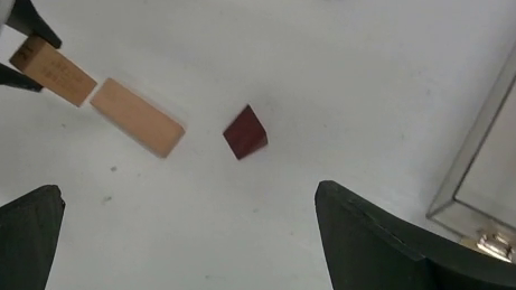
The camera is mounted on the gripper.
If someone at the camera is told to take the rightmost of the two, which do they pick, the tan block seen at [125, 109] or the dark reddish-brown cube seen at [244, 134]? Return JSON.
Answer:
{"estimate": "the dark reddish-brown cube"}
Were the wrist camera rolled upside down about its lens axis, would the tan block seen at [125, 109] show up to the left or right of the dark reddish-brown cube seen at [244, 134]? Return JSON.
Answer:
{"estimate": "right"}
